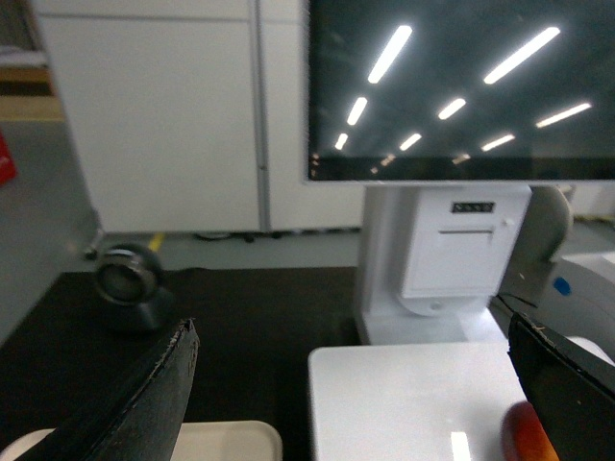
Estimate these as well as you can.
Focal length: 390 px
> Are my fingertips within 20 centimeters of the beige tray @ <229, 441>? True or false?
False
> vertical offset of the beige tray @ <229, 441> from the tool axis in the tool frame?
34.1 centimeters down
